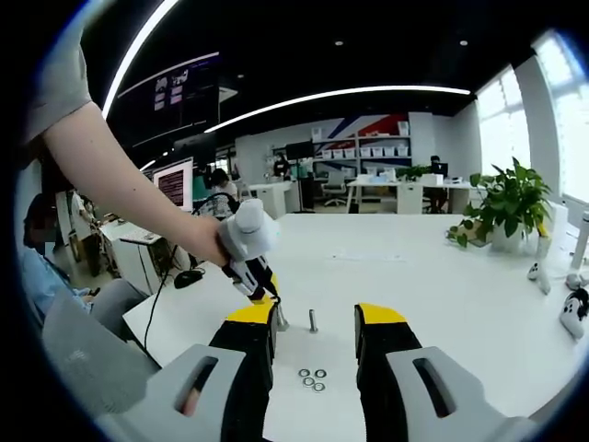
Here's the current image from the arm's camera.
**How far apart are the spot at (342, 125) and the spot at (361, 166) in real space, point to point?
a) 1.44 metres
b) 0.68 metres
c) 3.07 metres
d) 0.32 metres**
a

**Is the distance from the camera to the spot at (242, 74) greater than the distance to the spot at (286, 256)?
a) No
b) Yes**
b

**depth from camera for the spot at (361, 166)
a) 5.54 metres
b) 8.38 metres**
a

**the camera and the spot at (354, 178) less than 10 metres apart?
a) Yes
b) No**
a

